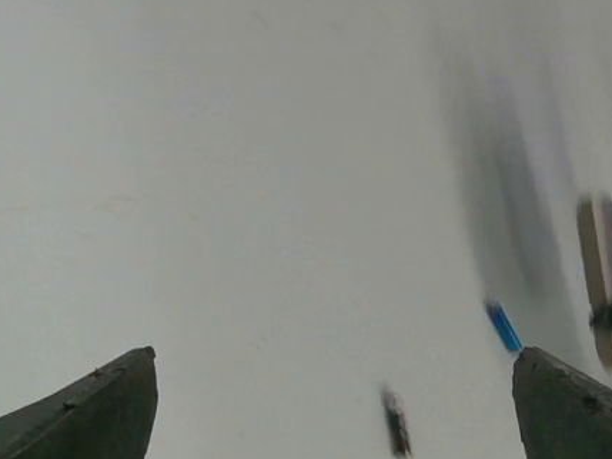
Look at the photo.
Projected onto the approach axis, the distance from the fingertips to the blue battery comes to 21.1cm.
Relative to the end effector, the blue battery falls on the right.
